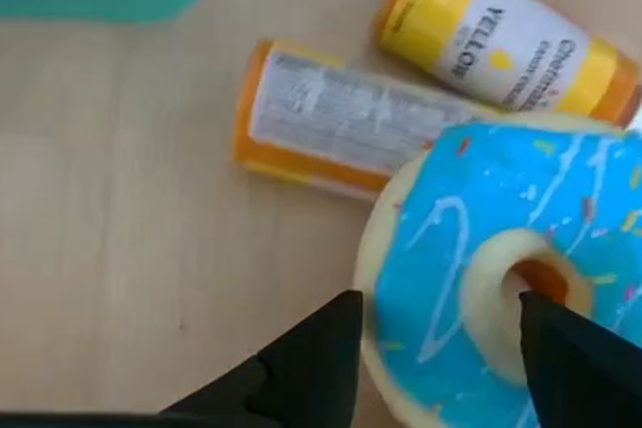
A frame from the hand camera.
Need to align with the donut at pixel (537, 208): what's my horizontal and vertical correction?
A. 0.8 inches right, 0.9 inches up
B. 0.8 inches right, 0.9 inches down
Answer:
A.
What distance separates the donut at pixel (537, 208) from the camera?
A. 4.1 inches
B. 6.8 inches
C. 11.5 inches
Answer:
A.
